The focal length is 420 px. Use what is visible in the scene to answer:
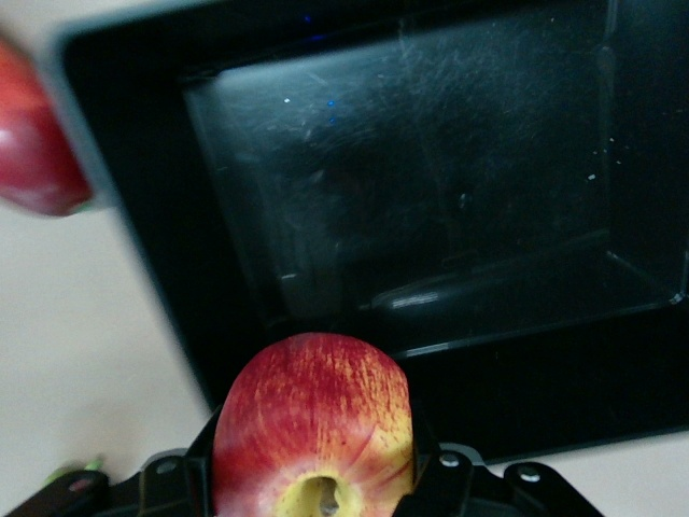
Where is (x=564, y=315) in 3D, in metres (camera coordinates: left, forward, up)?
(-0.158, 0.302, -0.038)

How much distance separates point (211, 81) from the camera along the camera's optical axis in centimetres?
23.3

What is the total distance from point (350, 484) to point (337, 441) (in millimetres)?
14

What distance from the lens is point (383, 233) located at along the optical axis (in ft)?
0.895

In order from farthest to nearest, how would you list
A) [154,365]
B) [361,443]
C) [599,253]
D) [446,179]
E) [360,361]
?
[154,365] > [599,253] > [446,179] > [360,361] > [361,443]

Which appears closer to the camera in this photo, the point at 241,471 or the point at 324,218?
the point at 241,471

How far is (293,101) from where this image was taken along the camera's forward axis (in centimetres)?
23.9

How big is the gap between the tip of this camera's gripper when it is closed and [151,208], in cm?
11.7

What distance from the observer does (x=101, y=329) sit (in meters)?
0.297

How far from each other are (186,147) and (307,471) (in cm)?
18.1

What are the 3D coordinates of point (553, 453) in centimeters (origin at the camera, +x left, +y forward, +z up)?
(-11.1, 22.4, -10.3)

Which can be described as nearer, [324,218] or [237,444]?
[237,444]

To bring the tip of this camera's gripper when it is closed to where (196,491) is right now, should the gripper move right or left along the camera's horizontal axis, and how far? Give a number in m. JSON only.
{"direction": "left", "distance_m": 0.032}

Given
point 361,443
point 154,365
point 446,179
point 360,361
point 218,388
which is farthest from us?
point 154,365

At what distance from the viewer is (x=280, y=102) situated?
0.784ft

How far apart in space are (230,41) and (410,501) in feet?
0.658

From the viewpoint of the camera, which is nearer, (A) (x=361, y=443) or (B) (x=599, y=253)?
(A) (x=361, y=443)

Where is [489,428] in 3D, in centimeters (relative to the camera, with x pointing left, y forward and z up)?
(-8.3, 24.3, -9.7)

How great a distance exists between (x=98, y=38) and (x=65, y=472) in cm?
36.2

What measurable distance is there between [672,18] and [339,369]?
26.5 cm

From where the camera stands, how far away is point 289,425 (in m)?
0.119

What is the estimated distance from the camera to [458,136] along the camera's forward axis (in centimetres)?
25.0

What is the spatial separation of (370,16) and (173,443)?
343 millimetres

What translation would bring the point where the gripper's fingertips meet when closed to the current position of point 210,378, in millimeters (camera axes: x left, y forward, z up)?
(58, 42, 5)

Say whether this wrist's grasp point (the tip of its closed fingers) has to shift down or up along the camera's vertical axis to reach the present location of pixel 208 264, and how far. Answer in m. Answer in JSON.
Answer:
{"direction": "up", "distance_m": 0.062}

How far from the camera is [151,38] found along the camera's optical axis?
160mm

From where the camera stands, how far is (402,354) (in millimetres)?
310
